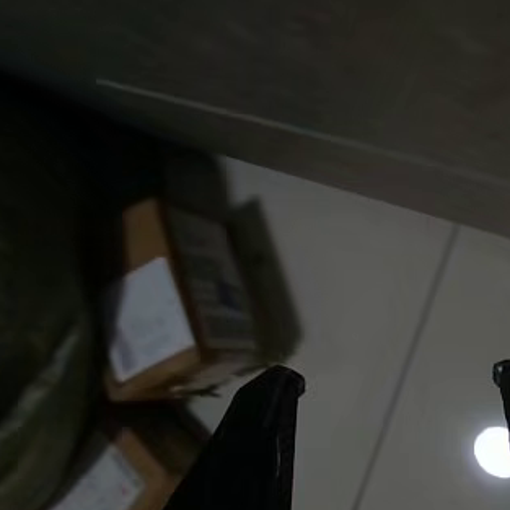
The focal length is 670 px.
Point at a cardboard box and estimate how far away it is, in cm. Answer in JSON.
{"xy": [176, 312], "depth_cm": 65.4}
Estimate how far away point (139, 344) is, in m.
0.67
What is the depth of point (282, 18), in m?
0.25
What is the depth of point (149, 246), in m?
0.68
